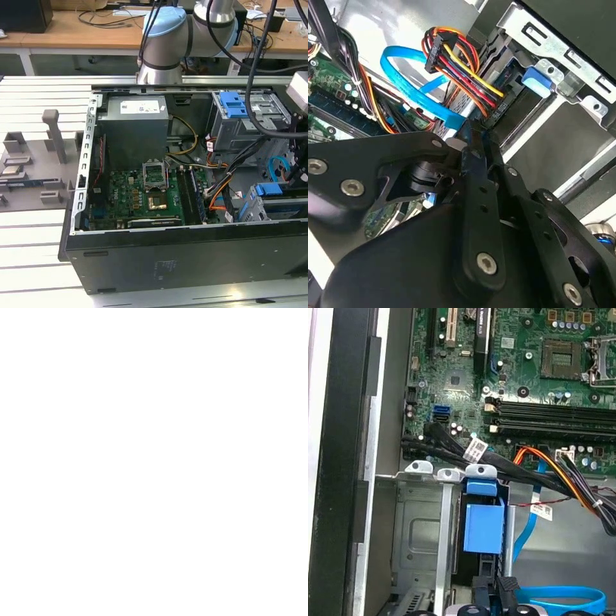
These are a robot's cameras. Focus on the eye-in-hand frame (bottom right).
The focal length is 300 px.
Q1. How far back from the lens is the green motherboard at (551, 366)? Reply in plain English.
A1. The range from the camera to the green motherboard at (551, 366) is 31 centimeters.

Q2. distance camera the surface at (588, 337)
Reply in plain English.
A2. The camera sees the surface at (588, 337) at a depth of 31 centimeters.

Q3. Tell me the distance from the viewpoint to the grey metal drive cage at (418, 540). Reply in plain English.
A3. From the lens, the grey metal drive cage at (418, 540) is about 31 centimeters away.

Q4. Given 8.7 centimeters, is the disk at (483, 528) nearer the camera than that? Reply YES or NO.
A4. NO.

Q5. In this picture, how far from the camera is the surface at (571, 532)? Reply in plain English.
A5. From the viewpoint of this photo, the surface at (571, 532) is 32 centimeters away.

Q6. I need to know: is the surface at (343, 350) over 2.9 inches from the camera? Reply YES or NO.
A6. YES.

